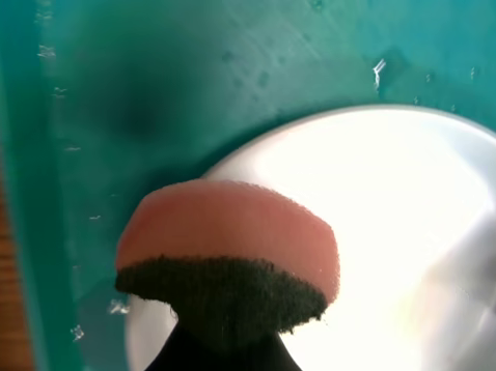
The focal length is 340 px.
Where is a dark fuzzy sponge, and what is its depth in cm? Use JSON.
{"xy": [239, 301], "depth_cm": 6.8}
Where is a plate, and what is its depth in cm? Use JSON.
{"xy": [431, 196], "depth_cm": 14.6}
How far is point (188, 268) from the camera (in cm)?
7.1
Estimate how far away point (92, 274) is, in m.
0.148
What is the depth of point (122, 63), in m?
0.124
